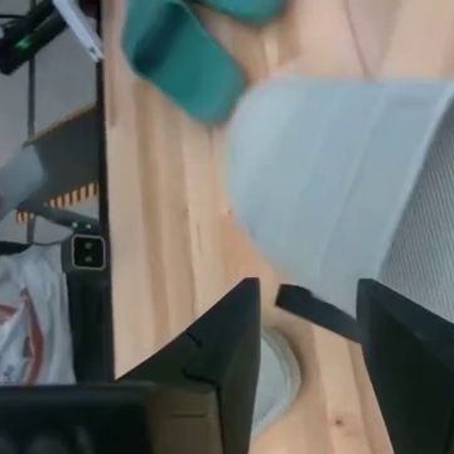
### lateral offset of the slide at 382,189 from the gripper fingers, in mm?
right 28

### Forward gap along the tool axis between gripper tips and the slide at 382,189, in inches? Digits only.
2.0

